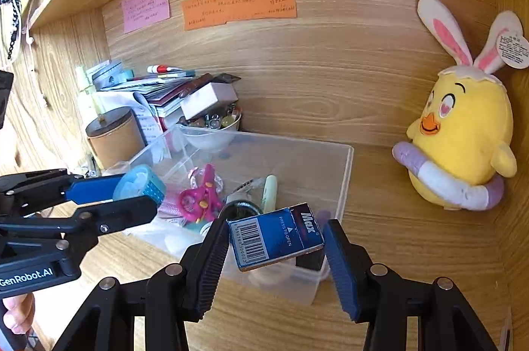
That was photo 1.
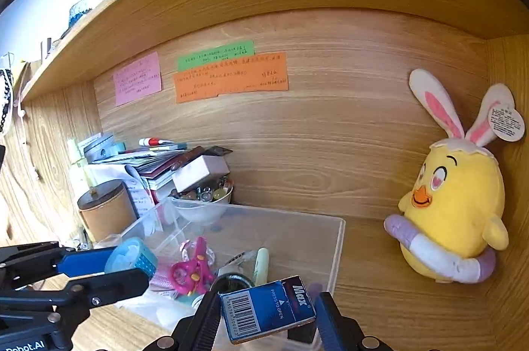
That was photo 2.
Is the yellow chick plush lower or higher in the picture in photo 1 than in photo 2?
higher

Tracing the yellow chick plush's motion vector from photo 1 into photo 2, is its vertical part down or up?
down

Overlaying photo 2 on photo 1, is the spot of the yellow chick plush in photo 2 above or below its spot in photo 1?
below

